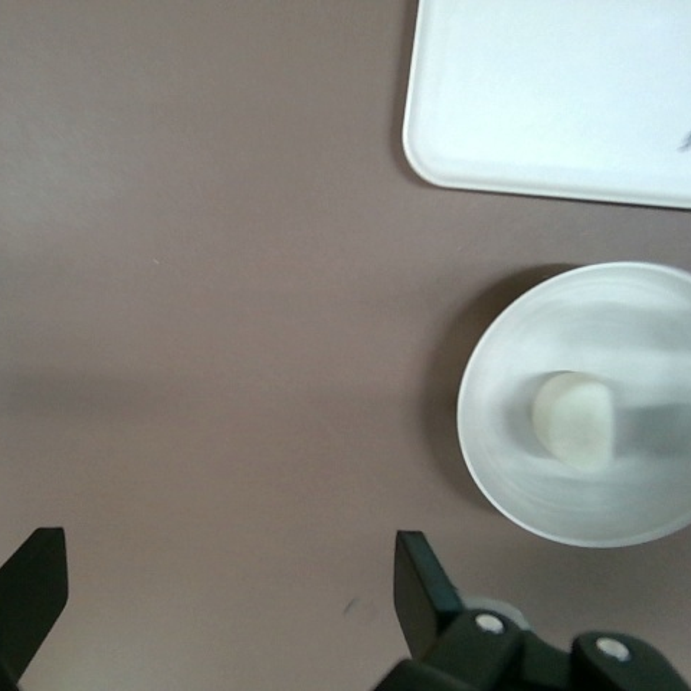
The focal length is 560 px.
Moving straight along its axis, the tool tip reaches the level of the plate at pixel [649, 497] after 0.243 m.
Relative to the gripper, the plate at pixel [649, 497] is on the right.
